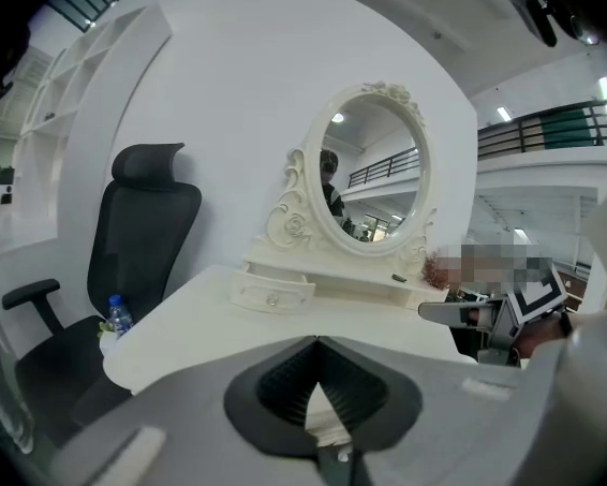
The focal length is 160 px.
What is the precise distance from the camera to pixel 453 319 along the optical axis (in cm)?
14.6

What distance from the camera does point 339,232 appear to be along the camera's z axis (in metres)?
0.514

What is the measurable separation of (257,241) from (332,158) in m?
0.370

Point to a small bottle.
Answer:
(117, 314)

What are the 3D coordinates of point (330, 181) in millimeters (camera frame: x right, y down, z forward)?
(89, -205, 522)

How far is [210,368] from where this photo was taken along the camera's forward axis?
58 mm

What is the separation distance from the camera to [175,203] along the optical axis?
429mm

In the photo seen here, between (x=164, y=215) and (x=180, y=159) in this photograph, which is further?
(x=180, y=159)

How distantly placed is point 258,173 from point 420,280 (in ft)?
2.554

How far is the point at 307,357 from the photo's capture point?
85 millimetres

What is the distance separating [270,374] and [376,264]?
0.576m

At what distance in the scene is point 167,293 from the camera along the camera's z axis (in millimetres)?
536

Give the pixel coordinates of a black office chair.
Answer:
[131, 259]

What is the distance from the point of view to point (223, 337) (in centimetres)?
21.8

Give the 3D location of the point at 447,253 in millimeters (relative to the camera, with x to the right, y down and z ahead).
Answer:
(697, 41, 619)

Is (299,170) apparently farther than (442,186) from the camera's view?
No

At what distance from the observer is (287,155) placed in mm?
477

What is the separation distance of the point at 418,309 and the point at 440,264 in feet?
1.719

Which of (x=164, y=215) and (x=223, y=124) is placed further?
(x=223, y=124)
